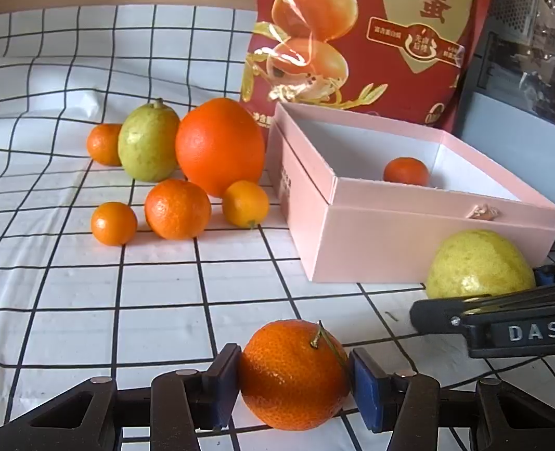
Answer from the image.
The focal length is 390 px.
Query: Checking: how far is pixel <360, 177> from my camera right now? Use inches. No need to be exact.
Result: Somewhere near 16 inches.
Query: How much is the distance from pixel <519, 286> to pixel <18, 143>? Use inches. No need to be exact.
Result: About 17 inches, straight-line.
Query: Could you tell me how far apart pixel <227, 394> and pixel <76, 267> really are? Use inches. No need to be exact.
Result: That's roughly 6 inches.
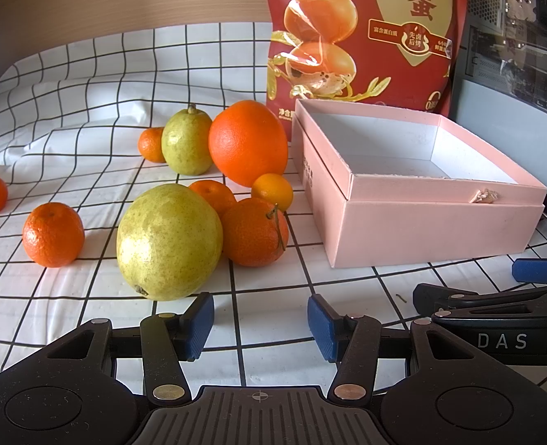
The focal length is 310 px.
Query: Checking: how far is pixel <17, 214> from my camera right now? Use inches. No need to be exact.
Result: Somewhere near 9 inches.
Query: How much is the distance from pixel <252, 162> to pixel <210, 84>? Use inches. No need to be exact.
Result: About 9 inches, straight-line.
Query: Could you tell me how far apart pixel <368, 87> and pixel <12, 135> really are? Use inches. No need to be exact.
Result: That's roughly 20 inches.
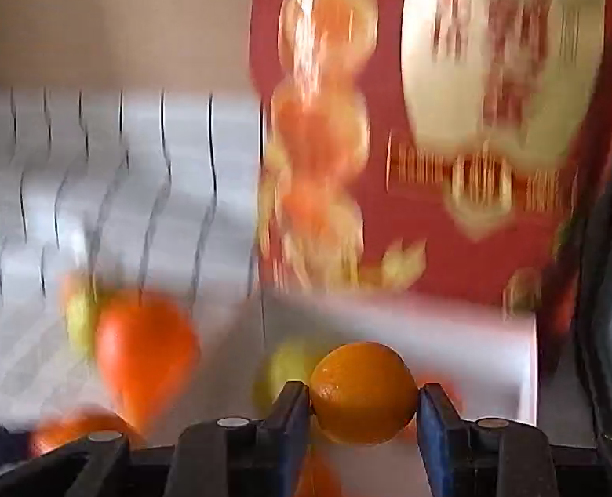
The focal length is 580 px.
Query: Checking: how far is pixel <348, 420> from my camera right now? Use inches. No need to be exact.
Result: Somewhere near 5 inches.
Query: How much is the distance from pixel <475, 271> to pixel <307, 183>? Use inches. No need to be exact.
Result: About 5 inches, straight-line.
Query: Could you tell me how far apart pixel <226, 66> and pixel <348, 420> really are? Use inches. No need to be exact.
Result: That's roughly 16 inches.
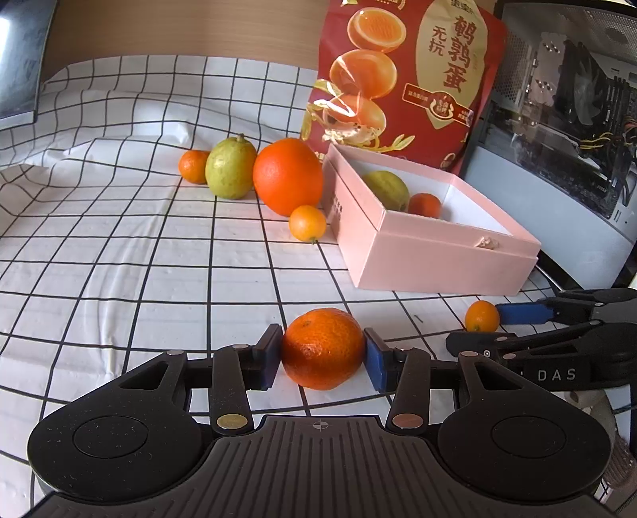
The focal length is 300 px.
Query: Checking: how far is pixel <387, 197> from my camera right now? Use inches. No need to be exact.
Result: Somewhere near 12 inches.
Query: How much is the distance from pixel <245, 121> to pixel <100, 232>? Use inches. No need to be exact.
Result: About 10 inches, straight-line.
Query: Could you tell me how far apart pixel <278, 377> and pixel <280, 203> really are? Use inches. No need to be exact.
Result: That's roughly 7 inches.
